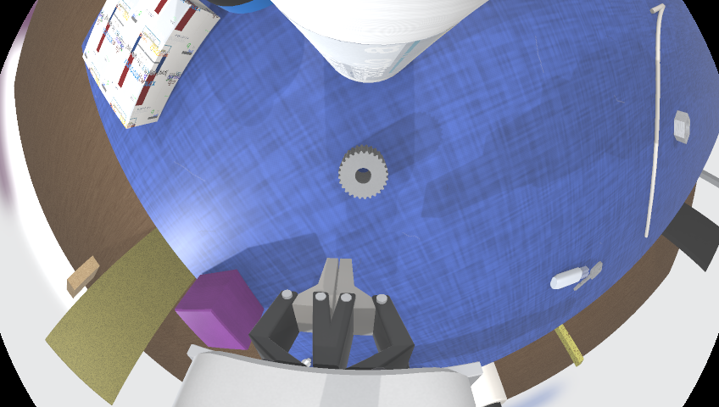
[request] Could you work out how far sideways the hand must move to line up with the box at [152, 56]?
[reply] Left: 4.2 inches.
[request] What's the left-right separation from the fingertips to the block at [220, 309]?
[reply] Left: 3.5 inches.
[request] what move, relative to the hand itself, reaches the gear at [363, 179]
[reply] Right: 0.5 inches / up: 1.9 inches / forward: 0.9 inches.
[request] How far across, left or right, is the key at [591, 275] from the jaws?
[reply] Right: 11.4 inches.
